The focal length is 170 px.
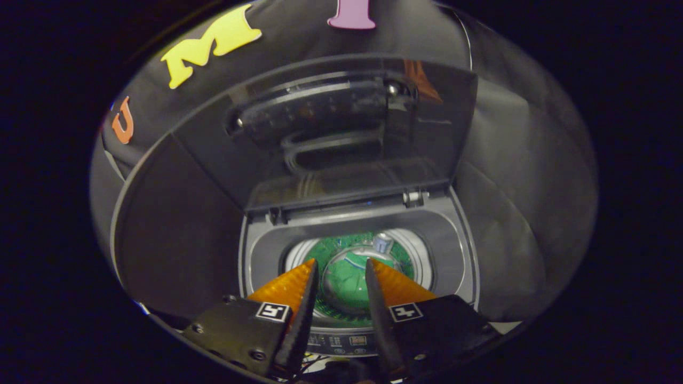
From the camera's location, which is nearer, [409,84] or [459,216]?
[409,84]

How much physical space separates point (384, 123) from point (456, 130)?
0.335ft

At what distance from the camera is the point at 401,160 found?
0.686ft

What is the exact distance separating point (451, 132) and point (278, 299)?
256mm

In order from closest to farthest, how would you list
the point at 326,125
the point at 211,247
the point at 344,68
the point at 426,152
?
the point at 344,68
the point at 326,125
the point at 426,152
the point at 211,247

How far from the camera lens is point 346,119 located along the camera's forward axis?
0.155m

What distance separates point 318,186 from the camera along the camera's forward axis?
0.788 ft

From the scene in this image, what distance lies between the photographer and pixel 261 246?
0.891 feet

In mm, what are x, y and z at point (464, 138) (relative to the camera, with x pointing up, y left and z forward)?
(88, -162, 182)

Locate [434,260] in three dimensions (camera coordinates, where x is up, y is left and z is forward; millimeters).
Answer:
(-131, -152, 248)

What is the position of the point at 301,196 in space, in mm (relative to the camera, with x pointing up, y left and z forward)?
(-3, 67, 253)

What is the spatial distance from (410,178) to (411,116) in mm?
110

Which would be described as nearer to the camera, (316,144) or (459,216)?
(316,144)

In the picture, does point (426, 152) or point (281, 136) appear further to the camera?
point (426, 152)

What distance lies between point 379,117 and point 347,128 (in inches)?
1.44

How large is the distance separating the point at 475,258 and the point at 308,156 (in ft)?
0.921

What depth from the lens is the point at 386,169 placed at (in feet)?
0.728

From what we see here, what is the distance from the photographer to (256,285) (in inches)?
9.01

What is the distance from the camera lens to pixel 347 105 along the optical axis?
14.2 centimetres

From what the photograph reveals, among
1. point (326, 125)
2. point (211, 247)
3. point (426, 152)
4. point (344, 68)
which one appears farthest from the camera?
point (211, 247)

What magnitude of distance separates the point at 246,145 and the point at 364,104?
0.139 m

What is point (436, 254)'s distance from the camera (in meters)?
0.247

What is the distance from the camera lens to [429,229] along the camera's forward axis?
10.36 inches
